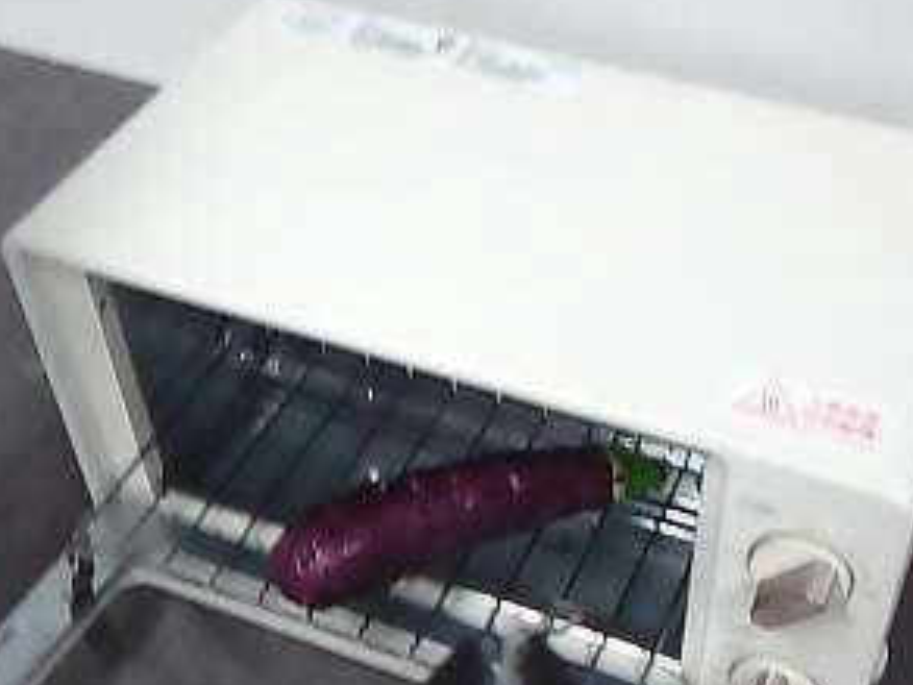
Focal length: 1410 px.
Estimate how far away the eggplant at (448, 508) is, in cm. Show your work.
Physical span ≈ 15.2 cm
Opposite edges: (272, 572), (613, 450)
Span in pixels = √((613 - 272)² + (572 - 450)²) = 362 px
Depth = focal length × physical span / span in pixels = 1410 × 15.2 / 362 = 59.2 cm
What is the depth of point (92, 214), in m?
0.567
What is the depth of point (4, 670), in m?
0.599
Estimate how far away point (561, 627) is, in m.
0.601
